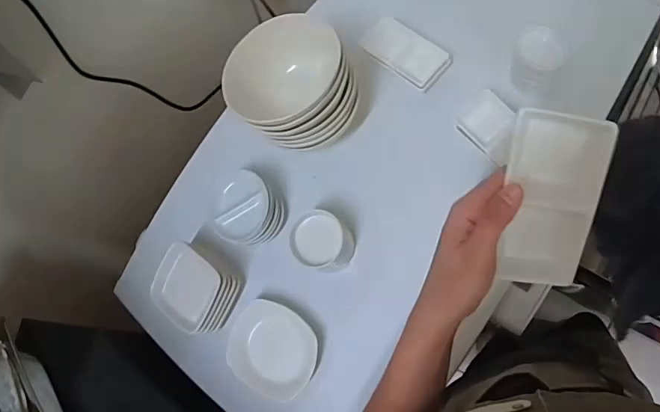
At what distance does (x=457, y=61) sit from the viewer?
0.622 meters

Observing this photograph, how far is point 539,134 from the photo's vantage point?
0.883ft

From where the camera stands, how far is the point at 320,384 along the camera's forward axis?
578 mm

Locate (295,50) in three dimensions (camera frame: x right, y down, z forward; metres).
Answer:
(-0.049, -0.183, 0.533)

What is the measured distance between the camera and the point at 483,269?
0.286 meters

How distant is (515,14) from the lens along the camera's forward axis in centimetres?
63.1

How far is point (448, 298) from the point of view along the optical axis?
301mm

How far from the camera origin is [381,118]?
2.052 feet

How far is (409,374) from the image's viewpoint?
0.337 metres

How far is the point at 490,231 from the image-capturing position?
0.278m
